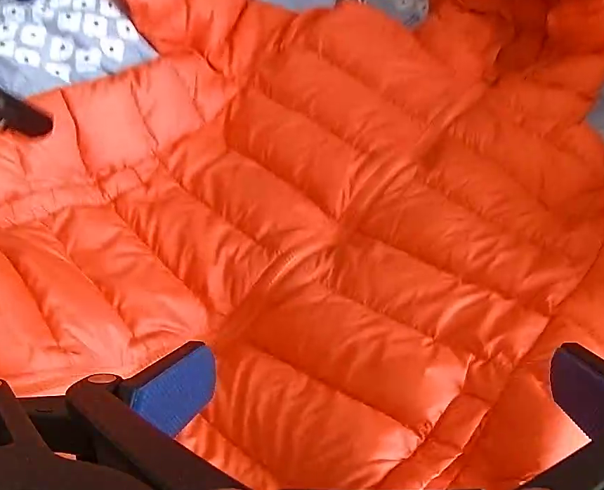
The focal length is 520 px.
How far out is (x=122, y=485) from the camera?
61 mm

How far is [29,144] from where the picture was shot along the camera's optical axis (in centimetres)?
33.7

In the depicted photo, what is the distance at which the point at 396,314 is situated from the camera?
29.3 centimetres

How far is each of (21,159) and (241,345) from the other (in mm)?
198

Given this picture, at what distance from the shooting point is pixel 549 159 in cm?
37.1

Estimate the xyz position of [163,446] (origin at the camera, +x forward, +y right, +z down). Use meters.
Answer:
(0.072, -0.021, 0.029)

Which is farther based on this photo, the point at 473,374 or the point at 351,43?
the point at 351,43

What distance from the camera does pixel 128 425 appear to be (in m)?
0.08

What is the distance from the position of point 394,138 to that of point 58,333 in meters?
0.27

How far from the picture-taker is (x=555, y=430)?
22.9 centimetres

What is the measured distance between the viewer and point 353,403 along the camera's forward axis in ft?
0.86

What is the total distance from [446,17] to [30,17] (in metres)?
0.38

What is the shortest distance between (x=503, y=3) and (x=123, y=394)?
0.48 m

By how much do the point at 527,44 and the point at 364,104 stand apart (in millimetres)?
175

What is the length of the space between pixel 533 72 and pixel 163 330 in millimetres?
364

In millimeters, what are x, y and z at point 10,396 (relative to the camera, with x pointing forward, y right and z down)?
(81, -52, 26)

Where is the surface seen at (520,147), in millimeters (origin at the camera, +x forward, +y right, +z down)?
(378, 164, -73)

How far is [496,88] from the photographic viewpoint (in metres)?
0.42

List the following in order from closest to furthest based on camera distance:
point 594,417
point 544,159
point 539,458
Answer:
point 594,417 → point 539,458 → point 544,159

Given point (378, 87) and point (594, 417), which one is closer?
point (594, 417)

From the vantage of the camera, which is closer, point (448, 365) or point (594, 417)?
point (594, 417)

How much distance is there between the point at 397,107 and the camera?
407mm

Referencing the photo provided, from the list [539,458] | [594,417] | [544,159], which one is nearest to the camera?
[594,417]
